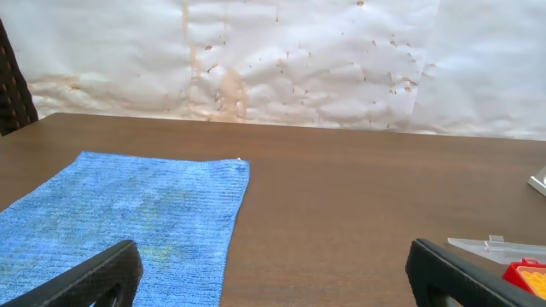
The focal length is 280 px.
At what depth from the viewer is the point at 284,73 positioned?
58.1 centimetres

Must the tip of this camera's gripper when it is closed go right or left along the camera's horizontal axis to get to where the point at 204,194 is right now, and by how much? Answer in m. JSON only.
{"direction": "left", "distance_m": 0.090}

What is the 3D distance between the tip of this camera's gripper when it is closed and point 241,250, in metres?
0.232

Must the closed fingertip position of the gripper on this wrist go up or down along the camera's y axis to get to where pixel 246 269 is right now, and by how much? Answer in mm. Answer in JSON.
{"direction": "down", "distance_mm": 86}

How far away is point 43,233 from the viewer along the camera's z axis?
32.0 cm

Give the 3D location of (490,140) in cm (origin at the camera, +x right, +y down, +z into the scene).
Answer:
(48.5, -3.1, 59.6)

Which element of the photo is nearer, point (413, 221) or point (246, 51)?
point (413, 221)

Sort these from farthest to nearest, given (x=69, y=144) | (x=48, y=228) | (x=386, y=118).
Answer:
(x=386, y=118)
(x=69, y=144)
(x=48, y=228)

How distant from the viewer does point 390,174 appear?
46.6 cm

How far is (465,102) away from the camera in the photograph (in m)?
0.583

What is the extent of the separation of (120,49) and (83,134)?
194 millimetres

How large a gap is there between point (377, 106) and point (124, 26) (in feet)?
1.813

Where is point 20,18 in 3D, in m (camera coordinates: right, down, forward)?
(-0.508, -0.281, 0.567)

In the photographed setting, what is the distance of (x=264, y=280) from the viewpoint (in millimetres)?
282

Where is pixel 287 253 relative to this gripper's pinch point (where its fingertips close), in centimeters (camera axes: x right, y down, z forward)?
(2.3, 7.7, 21.7)

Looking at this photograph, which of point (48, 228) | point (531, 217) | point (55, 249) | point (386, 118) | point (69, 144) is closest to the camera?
point (55, 249)

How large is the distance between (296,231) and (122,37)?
0.526 m

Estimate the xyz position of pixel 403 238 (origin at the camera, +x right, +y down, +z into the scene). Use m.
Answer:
(0.169, 0.103, 0.340)

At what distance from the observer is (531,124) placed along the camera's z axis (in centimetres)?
59.5

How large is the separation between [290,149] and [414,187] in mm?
218

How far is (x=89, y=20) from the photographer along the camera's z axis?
557mm

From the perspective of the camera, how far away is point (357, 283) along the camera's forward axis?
28.2 cm

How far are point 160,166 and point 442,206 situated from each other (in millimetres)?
434

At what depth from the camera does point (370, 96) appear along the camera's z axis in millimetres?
589

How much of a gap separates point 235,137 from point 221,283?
33.5cm

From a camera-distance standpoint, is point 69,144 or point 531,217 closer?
point 531,217

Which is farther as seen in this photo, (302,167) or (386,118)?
(386,118)
